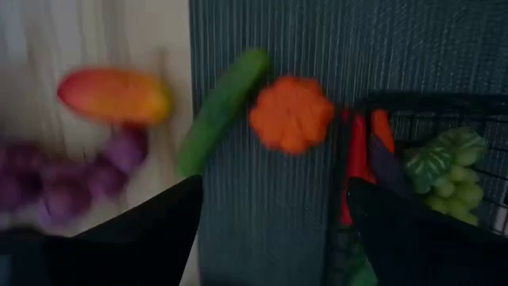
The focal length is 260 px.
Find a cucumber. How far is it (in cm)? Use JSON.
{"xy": [222, 107], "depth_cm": 25.7}
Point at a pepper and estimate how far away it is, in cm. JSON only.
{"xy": [293, 114], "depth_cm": 23.3}
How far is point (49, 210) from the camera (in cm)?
24.3
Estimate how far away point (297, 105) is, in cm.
23.2
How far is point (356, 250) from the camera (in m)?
0.309
